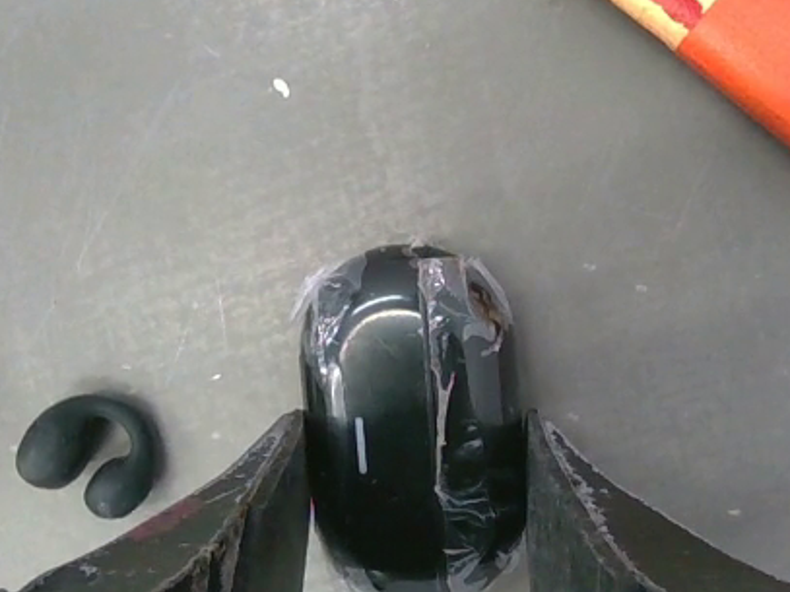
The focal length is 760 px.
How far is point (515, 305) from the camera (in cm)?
15.1
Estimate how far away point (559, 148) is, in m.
0.15
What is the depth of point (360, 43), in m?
0.15
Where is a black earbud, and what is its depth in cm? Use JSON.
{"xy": [61, 441], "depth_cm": 15.1}
